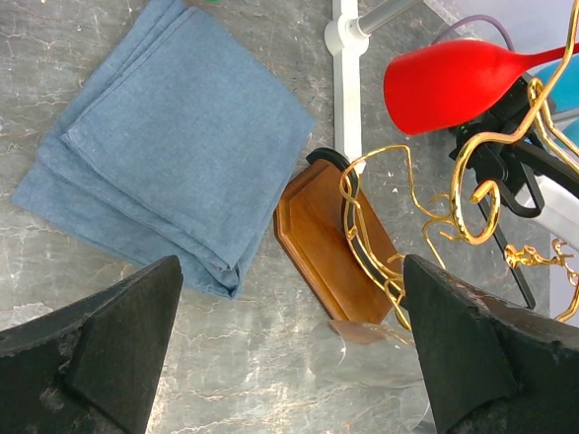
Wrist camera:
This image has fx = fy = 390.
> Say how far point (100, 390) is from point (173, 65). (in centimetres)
Around 33.4 cm, point to point.
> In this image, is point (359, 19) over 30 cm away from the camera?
Yep.
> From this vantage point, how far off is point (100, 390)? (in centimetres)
I'd estimate 8.8 cm.
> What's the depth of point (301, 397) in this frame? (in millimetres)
That's 425 mm.
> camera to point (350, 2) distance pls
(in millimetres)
It's about 506 mm away.
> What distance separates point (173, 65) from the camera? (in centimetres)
About 36.1 cm from the camera.
